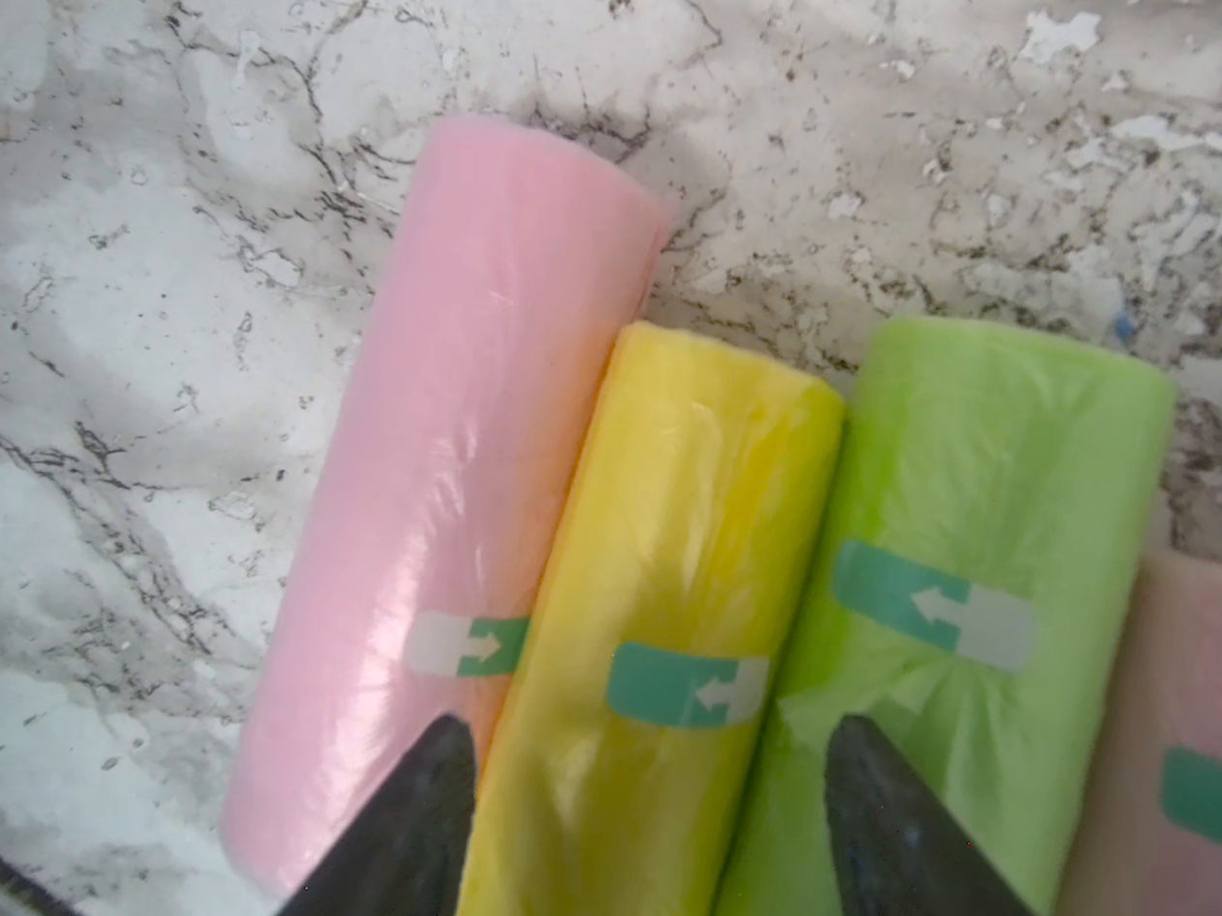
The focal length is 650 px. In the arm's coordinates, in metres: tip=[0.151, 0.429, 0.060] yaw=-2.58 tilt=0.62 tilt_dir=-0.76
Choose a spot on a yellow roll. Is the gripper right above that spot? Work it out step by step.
Yellow roll: at (664, 512)
Spot straight below the gripper: (641, 748)
Gap right in the image ≈ 0.004 m
Gap up in the image ≈ 0.032 m
Image right, in the arm's axes = (cos(yaw), sin(yaw)) = (cos(-2.58), sin(-2.58)) = (-0.846, -0.533)
Image up, in the arm's axes = (-sin(yaw), cos(yaw)) = (0.533, -0.846)
Move = gap right × image right + gap up × image up = 0.004 × (-0.846, -0.533) + 0.032 × (0.533, -0.846) = (0.014, -0.029) m
Target = tip + move = (0.151, 0.429) + (0.014, -0.029) = (0.165, 0.400) m
Length of the move = √(0.014² + (-0.029)²) = 0.032 m
Lined up (within 0.02 m)? 0.032 ≥ 0.02, so no
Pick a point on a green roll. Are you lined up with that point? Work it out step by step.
Green roll: at (986, 461)
Spot straight below the gripper: (641, 748)
Gap right in the image ≈ 0.051 m
Gap up in the image ≈ 0.040 m
Image right, in the arm's axes = (cos(yaw), sin(yaw)) = (cos(-2.58), sin(-2.58)) = (-0.846, -0.533)
Image up, in the arm's axes = (-sin(yaw), cos(yaw)) = (0.533, -0.846)
Move = gap right × image right + gap up × image up = 0.051 × (-0.846, -0.533) + 0.040 × (0.533, -0.846) = (-0.022, -0.061) m
Target = tip + move = (0.151, 0.429) + (-0.022, -0.061) = (0.129, 0.368) m
Length of the move = √((-0.022)² + (-0.061)²) = 0.065 m
Lined up (within 0.02 m)? 0.065 ≥ 0.02, so no
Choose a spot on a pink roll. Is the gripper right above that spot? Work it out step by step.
Pink roll: at (464, 410)
Spot straight below the gripper: (641, 748)
Gap right in the image ≈ -0.033 m
Gap up in the image ≈ 0.048 m
Image right, in the arm's axes = (cos(yaw), sin(yaw)) = (cos(-2.58), sin(-2.58)) = (-0.846, -0.533)
Image up, in the arm's axes = (-sin(yaw), cos(yaw)) = (0.533, -0.846)
Move = gap right × image right + gap up × image up = -0.033 × (-0.846, -0.533) + 0.048 × (0.533, -0.846) = (0.054, -0.023) m
Target = tip + move = (0.151, 0.429) + (0.054, -0.023) = (0.205, 0.406) m
Length of the move = √(0.054² + (-0.023)²) = 0.059 m
Lined up (within 0.02 m)? 0.059 ≥ 0.02, so no
